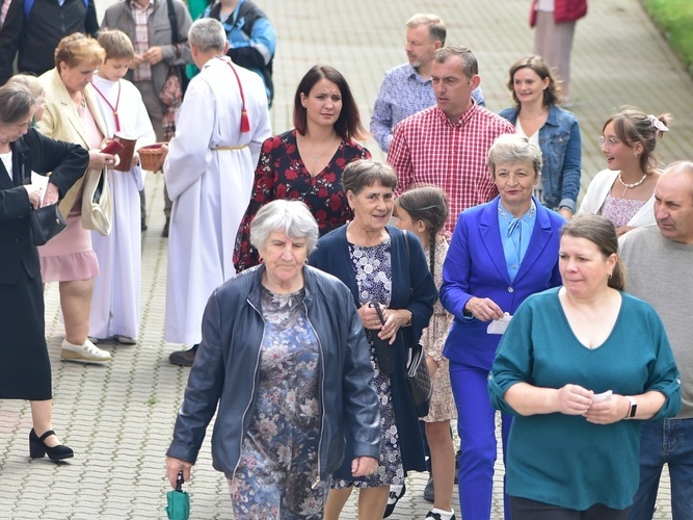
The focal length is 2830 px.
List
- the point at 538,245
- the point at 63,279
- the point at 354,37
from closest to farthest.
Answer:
the point at 538,245
the point at 63,279
the point at 354,37

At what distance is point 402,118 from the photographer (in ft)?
61.1

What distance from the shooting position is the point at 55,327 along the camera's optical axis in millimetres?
20734

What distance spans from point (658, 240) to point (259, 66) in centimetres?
1257

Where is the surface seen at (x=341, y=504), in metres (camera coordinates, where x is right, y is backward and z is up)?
(-0.02, -13.22, -1.14)

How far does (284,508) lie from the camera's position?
11.4 metres

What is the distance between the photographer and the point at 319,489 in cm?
1135

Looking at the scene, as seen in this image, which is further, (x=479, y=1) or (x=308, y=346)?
(x=479, y=1)

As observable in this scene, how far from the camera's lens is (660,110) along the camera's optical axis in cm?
3625

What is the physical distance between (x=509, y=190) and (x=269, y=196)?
8.05 feet

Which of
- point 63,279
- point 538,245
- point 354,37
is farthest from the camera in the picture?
point 354,37

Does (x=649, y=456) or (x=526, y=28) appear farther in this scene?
(x=526, y=28)

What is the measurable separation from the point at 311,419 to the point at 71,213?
7.63 meters

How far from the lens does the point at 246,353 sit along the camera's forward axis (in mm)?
10820

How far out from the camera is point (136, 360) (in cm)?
1959

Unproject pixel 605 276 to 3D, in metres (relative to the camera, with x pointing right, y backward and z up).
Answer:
(0.95, -10.38, -0.06)

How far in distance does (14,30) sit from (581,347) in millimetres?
13887

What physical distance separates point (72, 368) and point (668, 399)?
9.25 meters

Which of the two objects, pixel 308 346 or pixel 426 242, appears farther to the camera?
pixel 426 242

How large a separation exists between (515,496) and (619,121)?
3.81 meters

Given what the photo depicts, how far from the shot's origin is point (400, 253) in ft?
42.1

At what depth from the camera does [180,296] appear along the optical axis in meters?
19.5

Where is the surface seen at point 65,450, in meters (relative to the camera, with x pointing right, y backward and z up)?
(-1.54, -15.53, -1.05)
